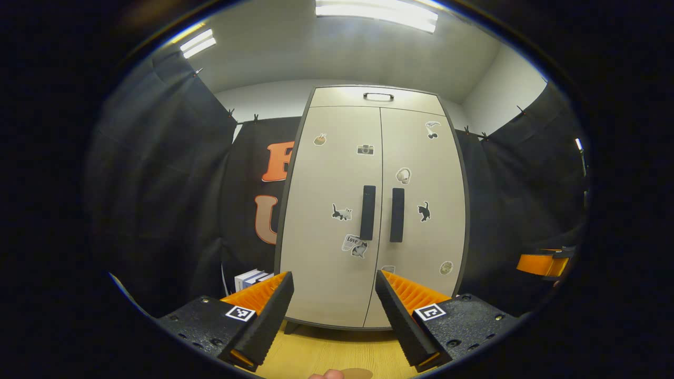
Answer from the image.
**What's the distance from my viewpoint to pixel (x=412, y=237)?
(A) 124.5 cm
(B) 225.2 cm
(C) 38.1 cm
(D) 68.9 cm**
(C)

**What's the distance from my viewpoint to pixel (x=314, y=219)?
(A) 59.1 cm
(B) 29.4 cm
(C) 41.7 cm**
(C)

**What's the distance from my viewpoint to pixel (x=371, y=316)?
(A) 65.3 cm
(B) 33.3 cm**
(B)

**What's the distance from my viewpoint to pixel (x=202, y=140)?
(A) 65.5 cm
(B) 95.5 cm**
(A)

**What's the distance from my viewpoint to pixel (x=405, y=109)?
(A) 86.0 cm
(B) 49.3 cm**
(B)

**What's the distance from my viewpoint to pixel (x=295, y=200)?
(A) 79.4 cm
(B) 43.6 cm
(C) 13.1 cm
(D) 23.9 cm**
(B)

